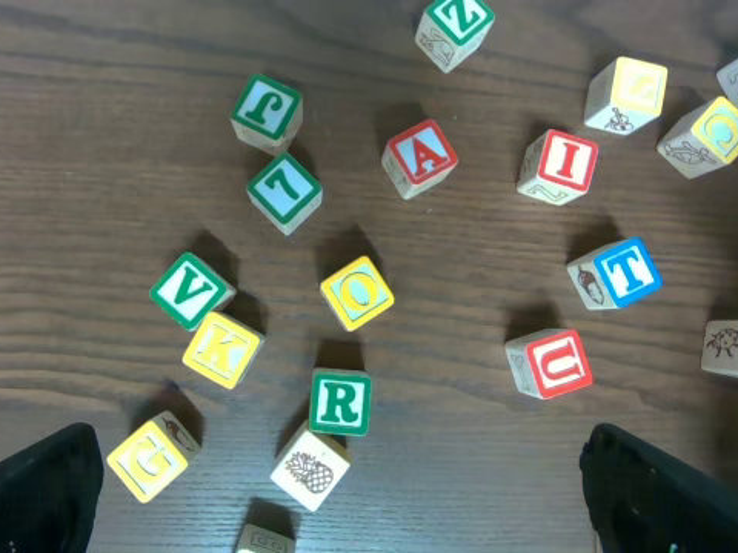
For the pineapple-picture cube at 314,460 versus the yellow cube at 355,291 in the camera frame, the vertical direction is down.
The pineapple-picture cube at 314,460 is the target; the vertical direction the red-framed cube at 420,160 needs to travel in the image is down.
